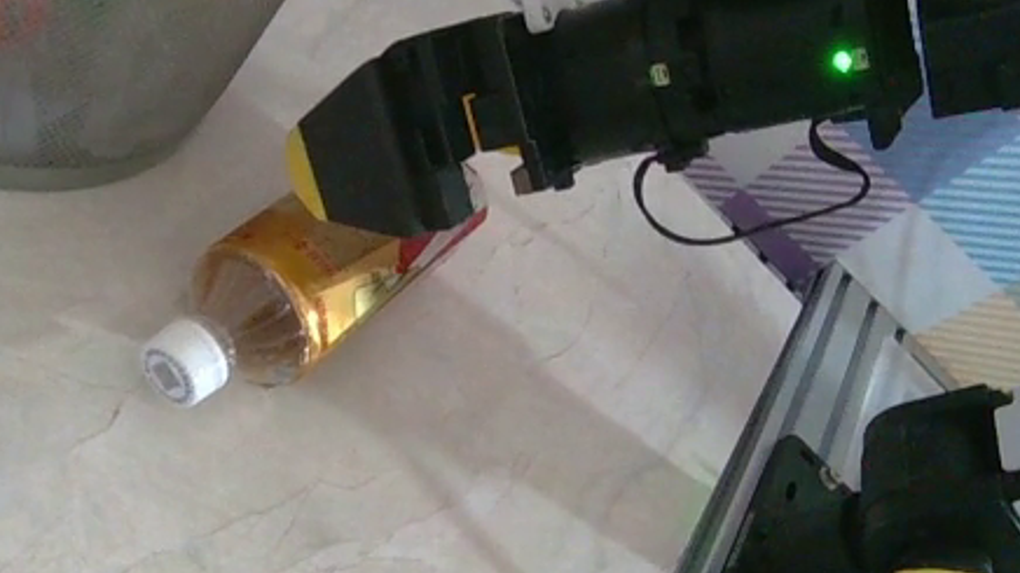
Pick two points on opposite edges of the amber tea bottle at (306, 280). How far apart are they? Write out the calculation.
Actual size: about 6.1 cm
Opposite edges: (253, 216), (348, 332)
Apparent size = sqrt((348 - 253)^2 + (332 - 216)^2) = 150 px
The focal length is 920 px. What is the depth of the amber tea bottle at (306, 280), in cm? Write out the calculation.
Distance from the camera = focal length * actual size / apparent size = 920 * 6.1 / 150 = 37.4 cm
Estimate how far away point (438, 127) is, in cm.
29.5
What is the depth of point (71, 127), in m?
0.364
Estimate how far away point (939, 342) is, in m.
0.710
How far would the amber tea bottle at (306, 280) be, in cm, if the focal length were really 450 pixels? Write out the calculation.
Distance from the camera = focal length * actual size / apparent size = 450 * 6.1 / 150 = 18.3 cm
